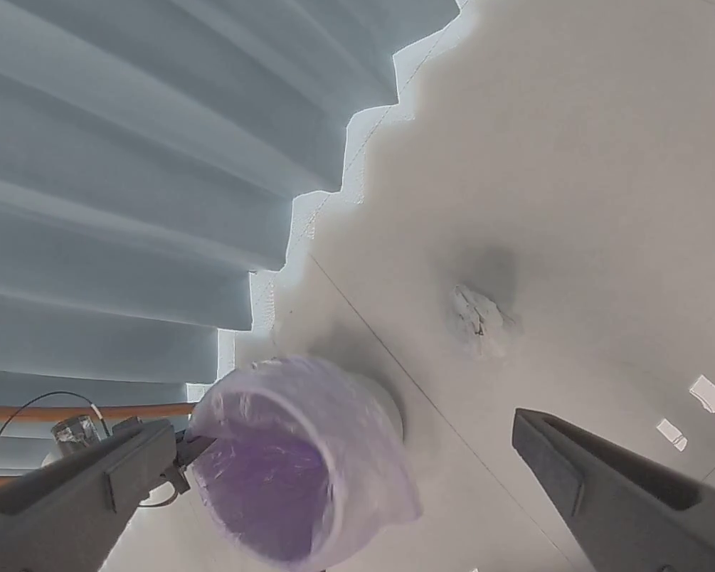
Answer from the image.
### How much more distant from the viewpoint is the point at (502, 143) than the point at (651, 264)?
roughly 14.1 cm

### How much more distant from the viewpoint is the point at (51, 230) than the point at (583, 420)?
roughly 7.6 cm

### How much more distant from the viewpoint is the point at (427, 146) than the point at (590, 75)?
roughly 17.3 cm

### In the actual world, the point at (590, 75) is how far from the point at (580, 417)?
roughly 49.0 cm

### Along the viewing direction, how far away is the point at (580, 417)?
roughly 42.4 cm

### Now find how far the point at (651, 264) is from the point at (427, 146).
roughly 40.5 cm

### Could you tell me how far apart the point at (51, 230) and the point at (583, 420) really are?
roughly 84.7 cm

